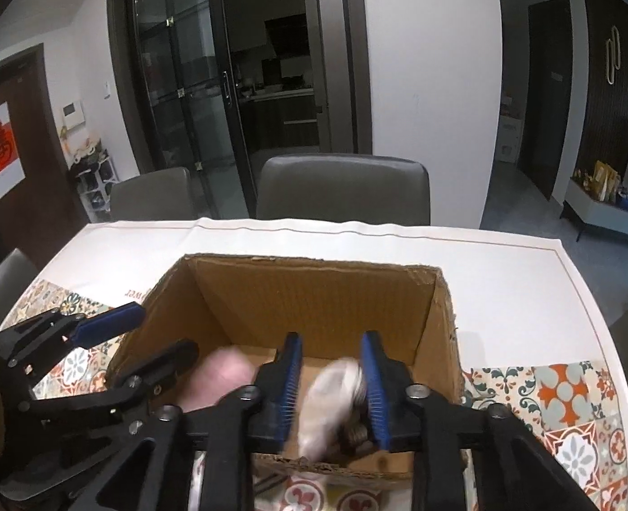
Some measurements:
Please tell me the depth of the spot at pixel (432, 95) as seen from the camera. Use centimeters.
97 centimeters

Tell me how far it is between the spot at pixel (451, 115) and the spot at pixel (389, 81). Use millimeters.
309 millimeters

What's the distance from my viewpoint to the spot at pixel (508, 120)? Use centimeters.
236 centimeters

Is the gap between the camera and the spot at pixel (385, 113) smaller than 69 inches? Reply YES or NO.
YES

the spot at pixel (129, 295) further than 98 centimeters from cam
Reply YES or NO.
NO

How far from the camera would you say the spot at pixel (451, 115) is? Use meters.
1.00 meters

